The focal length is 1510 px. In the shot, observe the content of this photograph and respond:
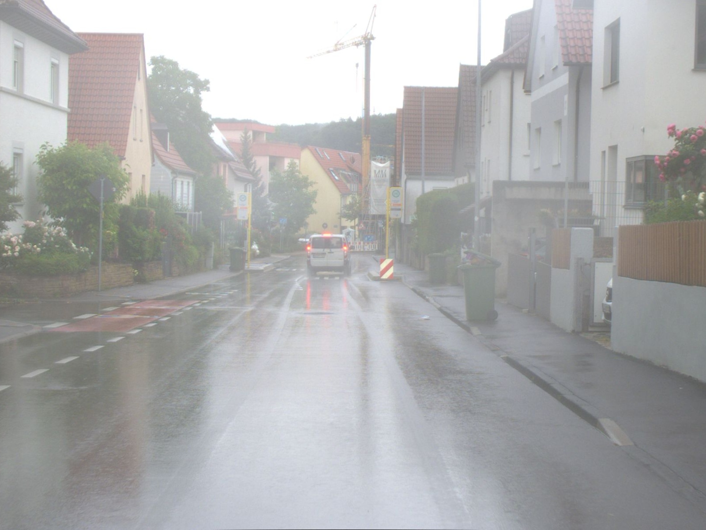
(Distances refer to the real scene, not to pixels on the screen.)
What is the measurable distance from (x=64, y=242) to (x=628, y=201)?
45.8 ft

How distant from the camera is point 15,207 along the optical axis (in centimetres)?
3641

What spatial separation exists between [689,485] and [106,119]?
2013 inches

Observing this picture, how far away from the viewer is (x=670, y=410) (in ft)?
42.0

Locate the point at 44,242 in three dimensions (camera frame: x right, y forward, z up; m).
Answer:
(-7.65, 37.39, 0.56)

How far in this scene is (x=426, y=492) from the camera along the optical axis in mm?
9267

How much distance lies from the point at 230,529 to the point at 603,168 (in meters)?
33.2

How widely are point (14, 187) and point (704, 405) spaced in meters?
26.2

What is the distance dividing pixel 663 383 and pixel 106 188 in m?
26.6

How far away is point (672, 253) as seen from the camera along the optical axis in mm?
17252

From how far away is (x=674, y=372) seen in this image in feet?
53.8

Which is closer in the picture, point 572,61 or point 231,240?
point 572,61

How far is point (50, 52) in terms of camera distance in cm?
4254

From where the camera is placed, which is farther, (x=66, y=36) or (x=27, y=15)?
(x=66, y=36)

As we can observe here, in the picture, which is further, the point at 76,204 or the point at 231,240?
the point at 231,240

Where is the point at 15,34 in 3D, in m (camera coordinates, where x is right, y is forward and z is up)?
(-8.58, 38.34, 5.83)

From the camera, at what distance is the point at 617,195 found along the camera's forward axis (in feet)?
109

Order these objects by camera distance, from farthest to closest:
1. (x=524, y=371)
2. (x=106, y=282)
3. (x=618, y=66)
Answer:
(x=106, y=282) > (x=618, y=66) > (x=524, y=371)

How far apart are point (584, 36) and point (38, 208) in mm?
15508

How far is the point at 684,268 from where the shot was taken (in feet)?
54.6

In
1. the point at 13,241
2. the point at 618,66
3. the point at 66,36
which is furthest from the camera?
the point at 66,36

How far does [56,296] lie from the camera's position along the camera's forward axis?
3612cm

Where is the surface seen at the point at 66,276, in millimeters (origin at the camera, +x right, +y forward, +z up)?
(-6881, 36203, -278)
